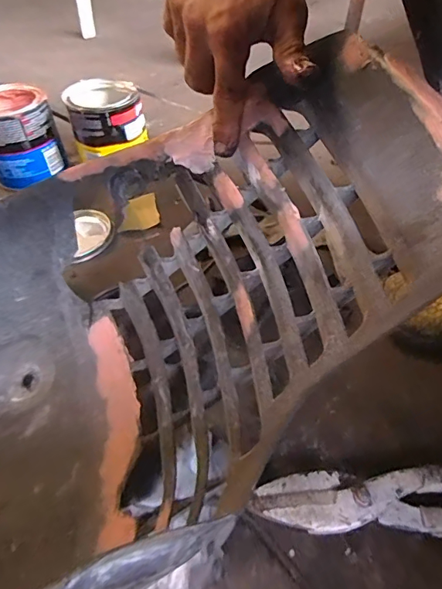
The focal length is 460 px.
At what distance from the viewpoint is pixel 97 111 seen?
0.61m

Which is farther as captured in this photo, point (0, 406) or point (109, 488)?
point (0, 406)

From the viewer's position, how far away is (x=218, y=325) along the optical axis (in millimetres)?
327

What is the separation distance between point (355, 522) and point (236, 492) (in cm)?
16.4

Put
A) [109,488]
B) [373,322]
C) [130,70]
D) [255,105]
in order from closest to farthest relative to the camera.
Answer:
[373,322] → [255,105] → [109,488] → [130,70]

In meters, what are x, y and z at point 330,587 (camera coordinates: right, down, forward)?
(0.083, 0.209, 0.356)

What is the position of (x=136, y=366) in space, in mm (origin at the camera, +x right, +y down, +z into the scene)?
(-61, 51, 374)

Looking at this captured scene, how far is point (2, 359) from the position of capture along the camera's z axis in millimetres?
419

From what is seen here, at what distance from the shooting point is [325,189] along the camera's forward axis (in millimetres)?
270

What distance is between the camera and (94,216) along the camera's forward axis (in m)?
0.61

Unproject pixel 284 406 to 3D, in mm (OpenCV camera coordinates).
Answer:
(35, 56, 246)

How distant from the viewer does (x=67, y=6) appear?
1.26 meters

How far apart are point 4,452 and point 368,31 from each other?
1.23m

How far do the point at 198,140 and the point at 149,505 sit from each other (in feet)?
0.86

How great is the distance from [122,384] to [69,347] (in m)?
0.06

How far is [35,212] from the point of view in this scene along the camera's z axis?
0.39 metres

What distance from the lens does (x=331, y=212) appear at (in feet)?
0.87

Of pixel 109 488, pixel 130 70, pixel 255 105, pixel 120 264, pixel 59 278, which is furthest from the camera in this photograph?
pixel 130 70

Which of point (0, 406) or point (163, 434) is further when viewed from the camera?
point (0, 406)

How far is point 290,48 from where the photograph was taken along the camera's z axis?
0.853ft

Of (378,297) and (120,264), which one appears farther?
(120,264)

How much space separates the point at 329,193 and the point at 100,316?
8.38 inches

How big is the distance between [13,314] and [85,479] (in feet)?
0.49
